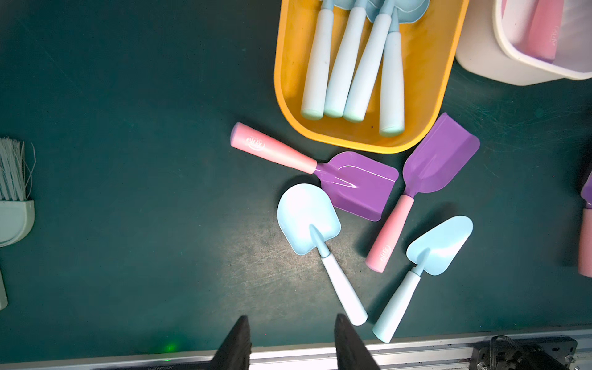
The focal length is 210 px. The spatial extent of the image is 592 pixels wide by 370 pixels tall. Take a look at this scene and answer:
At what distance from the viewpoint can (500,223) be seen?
32.1cm

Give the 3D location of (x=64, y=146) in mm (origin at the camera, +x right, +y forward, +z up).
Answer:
(-258, 234, 51)

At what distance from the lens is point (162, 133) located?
0.793 ft

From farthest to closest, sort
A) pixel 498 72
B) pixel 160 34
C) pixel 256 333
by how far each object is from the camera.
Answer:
pixel 256 333, pixel 498 72, pixel 160 34

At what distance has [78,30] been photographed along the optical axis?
214 millimetres

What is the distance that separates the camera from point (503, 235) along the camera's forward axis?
0.325m

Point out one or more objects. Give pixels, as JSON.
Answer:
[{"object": "mint-green brush", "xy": [13, 217]}]

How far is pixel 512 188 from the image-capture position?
0.310 meters

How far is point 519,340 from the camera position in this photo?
14.55 inches

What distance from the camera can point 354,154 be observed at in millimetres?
260

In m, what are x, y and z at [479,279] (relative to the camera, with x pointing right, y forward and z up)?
(0.306, 0.338, -0.130)

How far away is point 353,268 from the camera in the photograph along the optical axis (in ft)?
1.013

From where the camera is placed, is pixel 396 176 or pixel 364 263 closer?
pixel 396 176

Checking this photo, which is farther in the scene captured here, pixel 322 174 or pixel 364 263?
pixel 364 263

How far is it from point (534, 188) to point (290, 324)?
418mm

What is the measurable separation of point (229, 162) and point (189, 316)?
213 mm

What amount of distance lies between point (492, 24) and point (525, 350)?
48.9cm

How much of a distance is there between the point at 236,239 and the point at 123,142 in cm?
16.9
